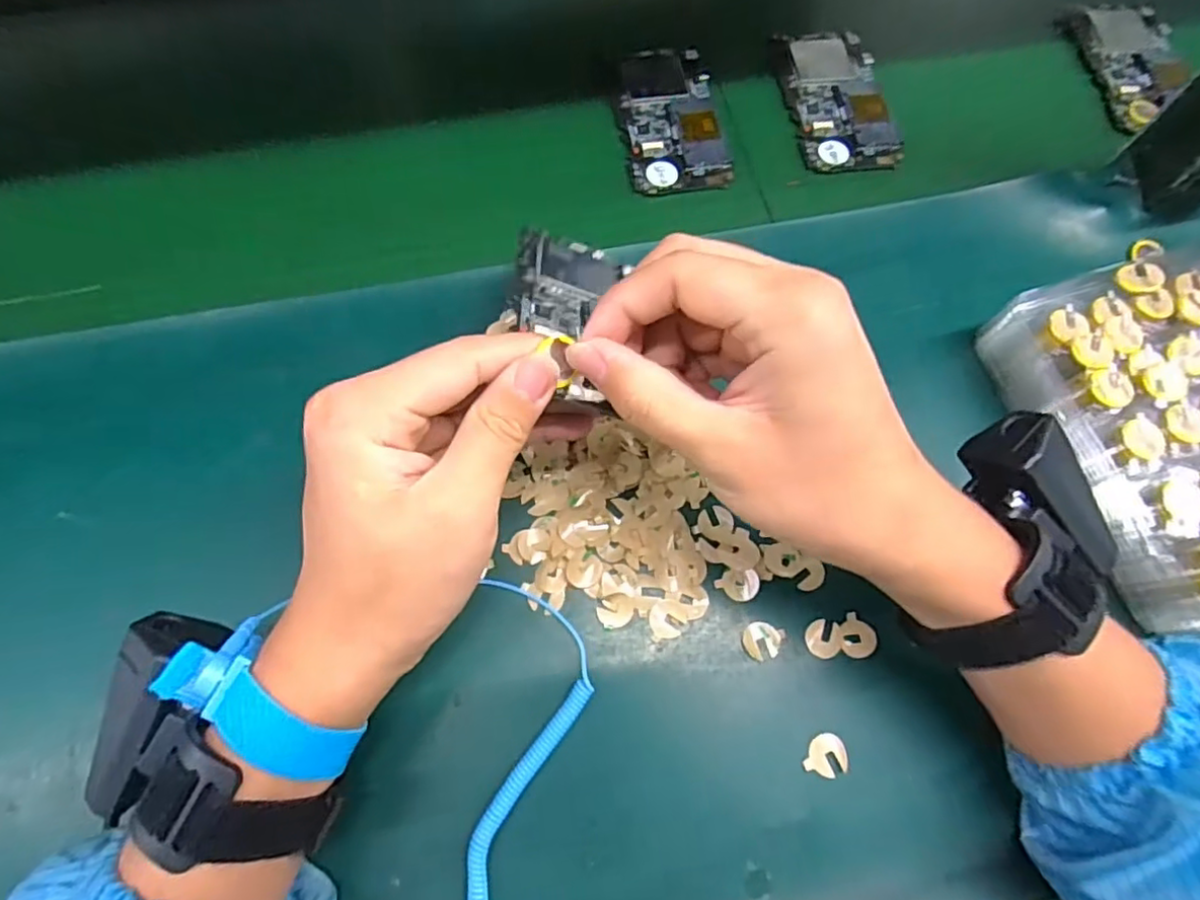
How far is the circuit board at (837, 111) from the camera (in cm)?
43.0
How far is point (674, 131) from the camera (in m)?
0.420
